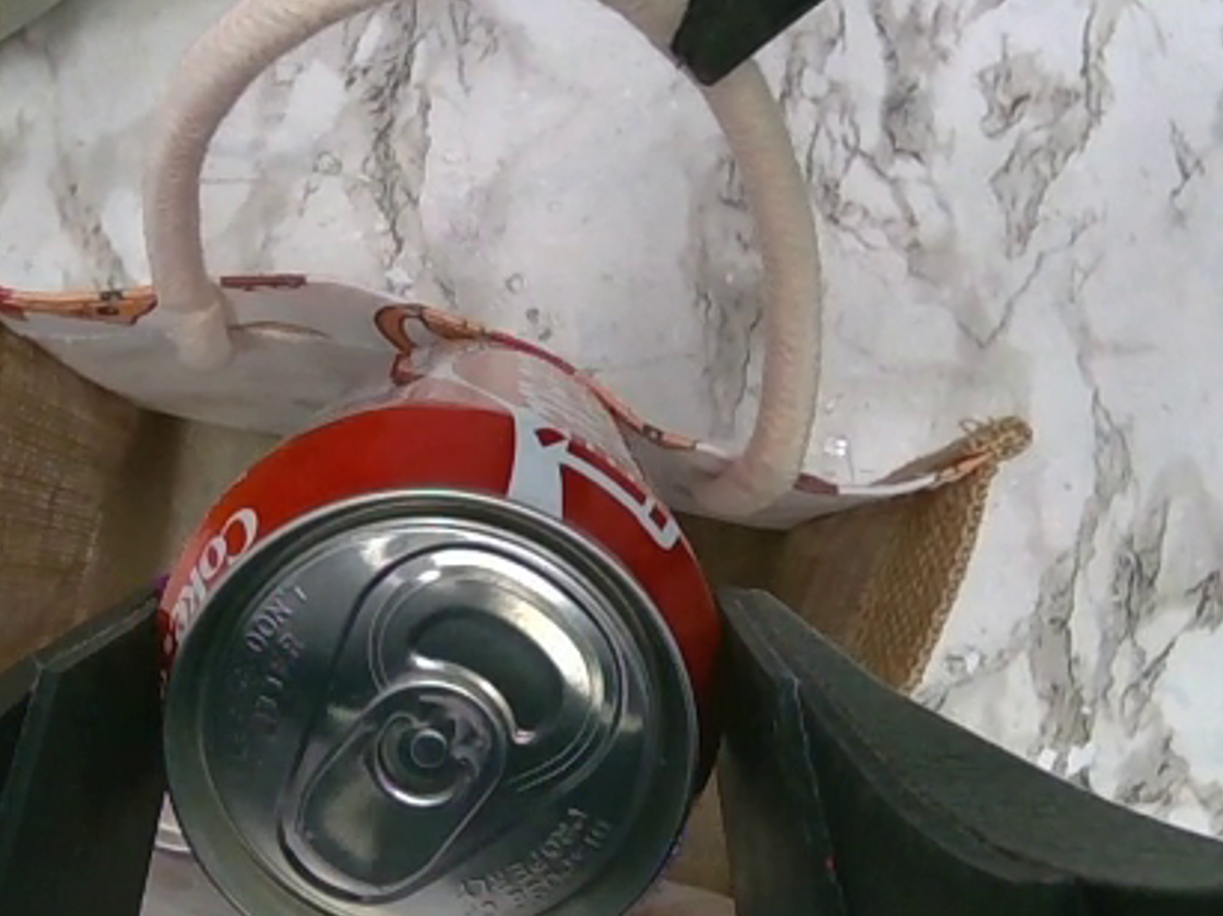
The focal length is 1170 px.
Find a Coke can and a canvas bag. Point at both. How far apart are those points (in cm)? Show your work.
Coke can: pixel (441, 614), depth ≈ 11.4 cm
Canvas bag: pixel (63, 444), depth ≈ 27.9 cm
Gap across the image ≈ 10.1 cm
Depth gap = 27.9 − 11.4 = 16.5 cm
Total distance = √(gap across the image² + depth gap²) = √(10.1² + 16.5²) = 19.3 cm
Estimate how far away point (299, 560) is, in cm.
11.3
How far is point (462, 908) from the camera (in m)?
0.119
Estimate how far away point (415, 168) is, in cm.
37.7
